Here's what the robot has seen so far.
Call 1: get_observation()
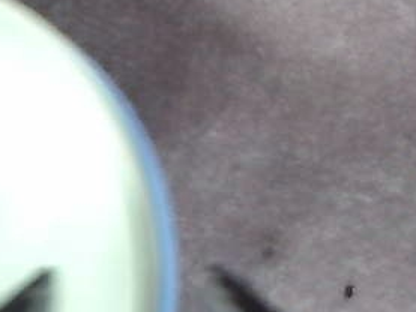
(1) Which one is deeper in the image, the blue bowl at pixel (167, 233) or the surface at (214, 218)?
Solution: the surface at (214, 218)
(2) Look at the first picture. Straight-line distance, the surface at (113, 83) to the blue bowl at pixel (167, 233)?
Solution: 65mm
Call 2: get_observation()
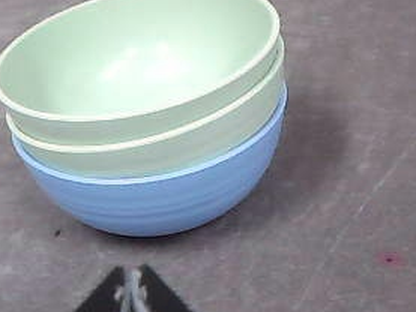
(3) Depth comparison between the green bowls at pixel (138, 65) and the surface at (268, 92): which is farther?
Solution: the green bowls at pixel (138, 65)
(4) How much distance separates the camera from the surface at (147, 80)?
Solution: 390mm
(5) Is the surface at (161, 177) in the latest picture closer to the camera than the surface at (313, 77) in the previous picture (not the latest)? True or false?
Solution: false
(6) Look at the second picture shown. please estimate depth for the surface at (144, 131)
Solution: 265mm
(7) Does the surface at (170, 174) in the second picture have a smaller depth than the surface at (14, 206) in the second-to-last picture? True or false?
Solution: false
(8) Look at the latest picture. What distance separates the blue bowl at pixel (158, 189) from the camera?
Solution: 282mm
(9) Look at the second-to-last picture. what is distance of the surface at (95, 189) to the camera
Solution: 190mm
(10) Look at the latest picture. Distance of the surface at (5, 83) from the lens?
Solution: 302mm
